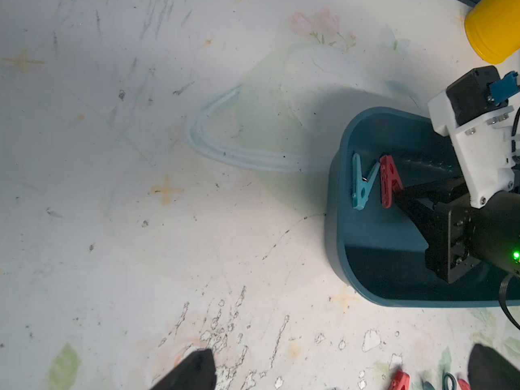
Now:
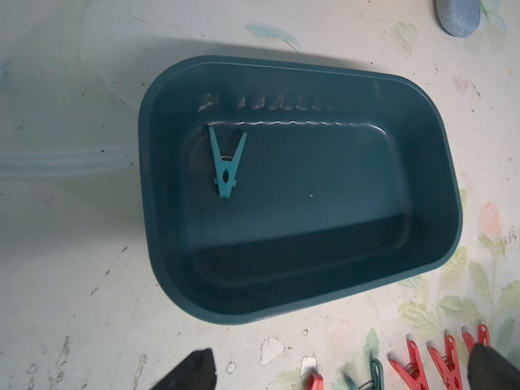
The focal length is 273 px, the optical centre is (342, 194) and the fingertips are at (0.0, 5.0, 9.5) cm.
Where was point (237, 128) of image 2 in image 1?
[375, 159]
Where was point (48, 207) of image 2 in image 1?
[247, 189]
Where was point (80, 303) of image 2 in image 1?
[255, 263]
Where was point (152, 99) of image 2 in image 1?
[350, 132]
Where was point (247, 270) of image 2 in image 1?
[364, 269]
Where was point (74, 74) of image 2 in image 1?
[275, 99]
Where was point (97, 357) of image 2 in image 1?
[259, 307]
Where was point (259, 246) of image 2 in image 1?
[375, 253]
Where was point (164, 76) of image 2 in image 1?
[358, 117]
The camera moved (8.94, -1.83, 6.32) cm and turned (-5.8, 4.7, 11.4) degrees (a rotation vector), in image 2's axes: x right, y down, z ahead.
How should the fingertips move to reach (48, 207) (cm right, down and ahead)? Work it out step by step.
Match in image 1: (247, 189)
Lens distortion: small
Without the rotation = (247, 189) rotated by (5.8, -4.7, -11.4) degrees = (219, 183)
Shift in x = 219 - 48 = 171 px
Pixels from centre = 219 - 342 = -123 px
Depth = (focal length * move right - pixels from centre * move ahead) / shift = (273 * 8.94 - (-123) * 6.32) / 171 = (2440.62 - (-777.36)) / 171 = 3217.98 / 171 = 18.8 cm
Right of the camera = (x - centre x) * depth / focal length = (48 - 342) * 18.8 / 273 = -20.2 cm
Down from the camera = (y - centre y) * depth / focal length = (207 - 194) * 18.8 / 273 = 0.9 cm
Offset = (right, down, depth) - fingertips = (-20.2, 0.9, 18.8) - (0.0, 5.0, 9.5) = (-20.2, -4.1, 9.3) cm
Between the fingers? no
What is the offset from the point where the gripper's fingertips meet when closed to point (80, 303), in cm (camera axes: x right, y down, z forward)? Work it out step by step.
Match in image 1: (255, 263)
Lens distortion: small
Without the rotation = (255, 263) rotated by (5.8, -4.7, -11.4) degrees = (245, 254)
Shift in x = 245 - 80 = 165 px
Pixels from centre = 245 - 342 = -97 px
Depth = (focal length * move right - pixels from centre * move ahead) / shift = (273 * 8.94 - (-97) * 6.32) / 165 = (2440.62 - (-613.04)) / 165 = 3053.66 / 165 = 18.5 cm
Right of the camera ≈ -17.8 cm
Down from the camera ≈ 6.9 cm
Offset = (right, down, depth) - fingertips = (-17.8, 6.9, 18.5) - (0.0, 5.0, 9.5) = (-17.8, 1.9, 9.0) cm
Between the fingers? no
